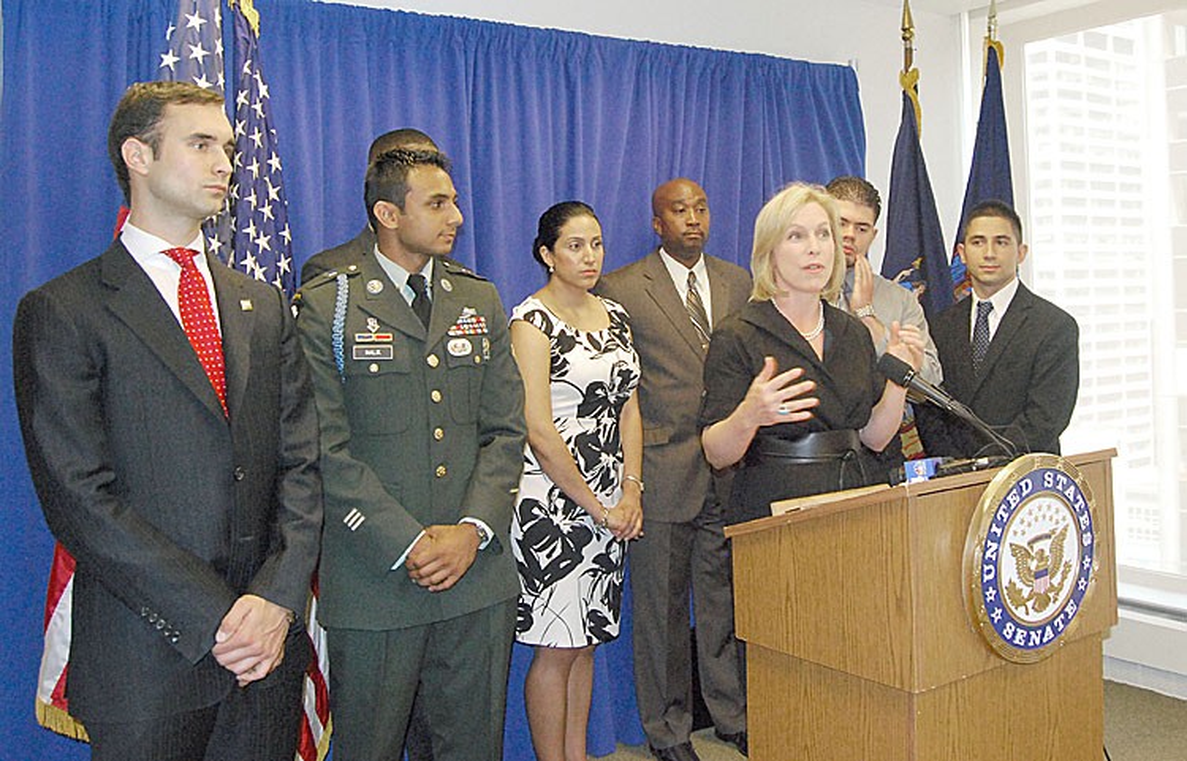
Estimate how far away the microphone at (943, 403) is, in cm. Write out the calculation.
Edge pixels: (878, 357), (1013, 458)
Physical size across the view ≈ 34.8 cm
Size in the image = √((1013 − 878)² + (458 − 357)²) = 169 px
Focal length ≈ 1020 px
Distance = focal length × physical size ÷ size in the image = 1020 × 34.8 ÷ 169 = 210.0 cm
